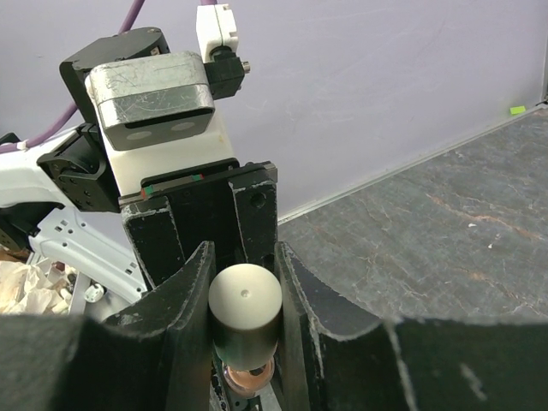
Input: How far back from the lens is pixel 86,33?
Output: 21.5 inches.
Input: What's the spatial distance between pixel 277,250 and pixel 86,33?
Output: 22.8 inches.
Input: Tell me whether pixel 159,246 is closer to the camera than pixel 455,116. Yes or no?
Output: Yes.
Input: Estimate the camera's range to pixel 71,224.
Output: 17.8 inches.
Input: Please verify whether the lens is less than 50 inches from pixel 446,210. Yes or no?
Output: Yes.
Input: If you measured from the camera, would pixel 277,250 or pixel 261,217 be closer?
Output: Pixel 277,250.
